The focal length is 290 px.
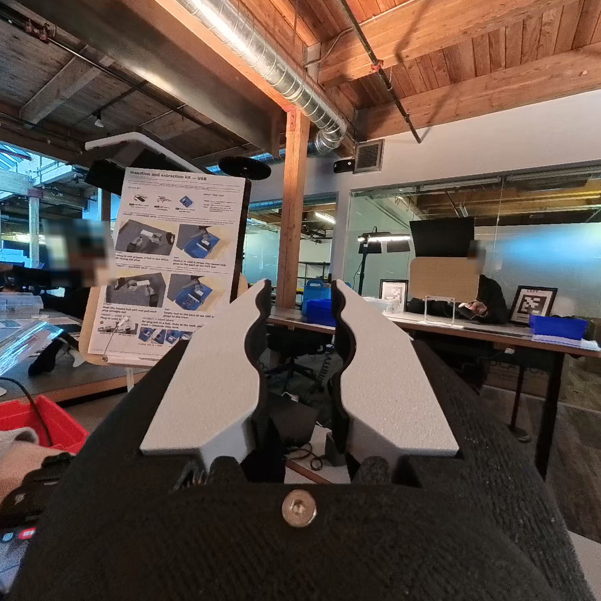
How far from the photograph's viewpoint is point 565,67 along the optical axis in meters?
2.82

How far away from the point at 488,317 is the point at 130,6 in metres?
3.12

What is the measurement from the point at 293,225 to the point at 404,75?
6.900ft

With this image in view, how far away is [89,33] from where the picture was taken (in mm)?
1765

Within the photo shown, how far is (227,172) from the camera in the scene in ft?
7.80

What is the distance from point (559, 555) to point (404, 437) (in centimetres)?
2.9

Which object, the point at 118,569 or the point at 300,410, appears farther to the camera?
the point at 300,410

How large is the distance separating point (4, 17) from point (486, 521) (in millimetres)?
4146

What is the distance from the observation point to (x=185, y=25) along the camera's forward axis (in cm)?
221.2

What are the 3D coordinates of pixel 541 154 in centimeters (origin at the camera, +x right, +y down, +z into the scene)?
(248.0, -149.6, 300.3)

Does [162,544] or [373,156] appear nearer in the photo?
[162,544]

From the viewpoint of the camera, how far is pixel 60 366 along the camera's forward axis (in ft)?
2.78

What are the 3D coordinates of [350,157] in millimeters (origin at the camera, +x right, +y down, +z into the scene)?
(720, -2051, 4216)

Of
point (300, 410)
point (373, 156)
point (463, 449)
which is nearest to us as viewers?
point (463, 449)

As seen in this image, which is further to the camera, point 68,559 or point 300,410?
point 300,410

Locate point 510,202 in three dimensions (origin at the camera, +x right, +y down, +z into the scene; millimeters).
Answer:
(2357, -1091, 3260)

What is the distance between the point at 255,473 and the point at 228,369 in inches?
20.93

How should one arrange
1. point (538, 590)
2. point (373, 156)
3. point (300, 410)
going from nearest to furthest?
point (538, 590)
point (300, 410)
point (373, 156)

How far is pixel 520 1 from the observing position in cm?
206.0

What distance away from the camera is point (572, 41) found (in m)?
2.71

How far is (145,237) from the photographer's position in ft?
2.17

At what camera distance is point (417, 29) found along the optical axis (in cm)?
244.9

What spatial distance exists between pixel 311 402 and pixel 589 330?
2.85 m
